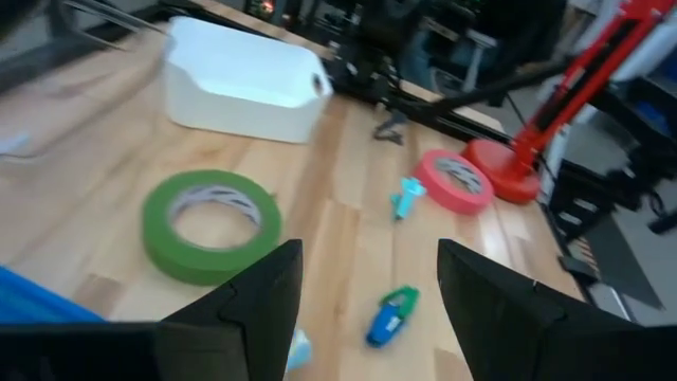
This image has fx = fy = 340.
**Camera-to-spot at pixel column 646, row 28 range?**
The spot at pixel column 646, row 28 sits about 42.7cm away.

**From the camera, how far is the spot at pixel column 230, row 90?**
It's 49.9cm away.

**Of the spot at pixel column 333, row 72 and the spot at pixel column 499, row 215, which has the smaller depth?**
The spot at pixel column 499, row 215, I think.

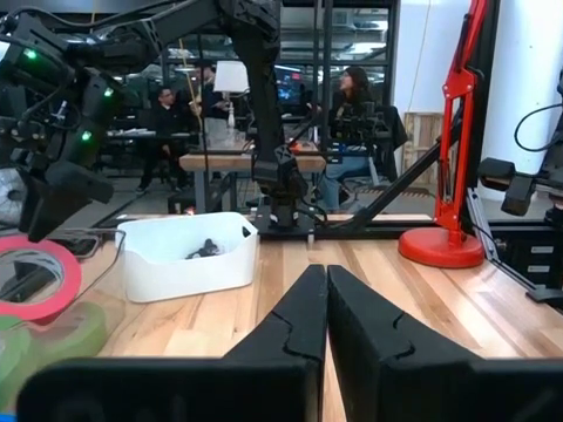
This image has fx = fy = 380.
**Camera-to-spot at pixel column 49, row 169 range?**
The spot at pixel column 49, row 169 sits about 41.3cm away.

**From the camera, how far is the spot at pixel column 330, row 273?**
It's 9.8cm away.

**Of the spot at pixel column 144, row 185 and the spot at pixel column 266, row 306, which has the smaller depth?**
The spot at pixel column 266, row 306, I think.

